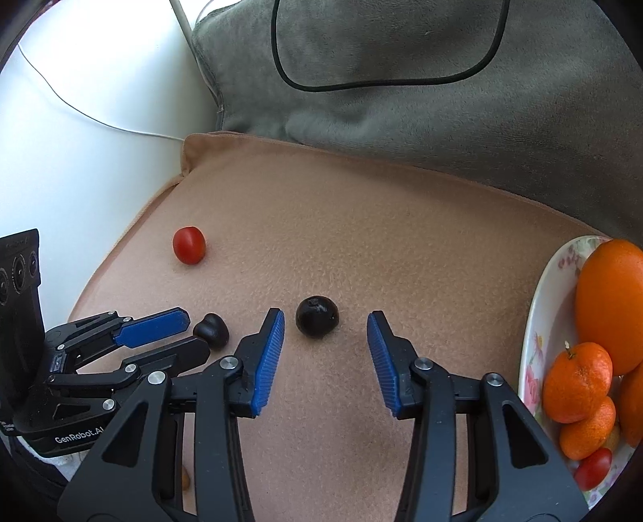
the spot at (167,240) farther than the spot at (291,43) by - 3.2 inches.
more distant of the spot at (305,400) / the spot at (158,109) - The spot at (158,109).
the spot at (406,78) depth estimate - 5.1 inches.
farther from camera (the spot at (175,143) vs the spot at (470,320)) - The spot at (175,143).
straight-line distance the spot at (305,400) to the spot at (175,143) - 13.4 inches.
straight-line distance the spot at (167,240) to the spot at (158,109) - 7.2 inches.
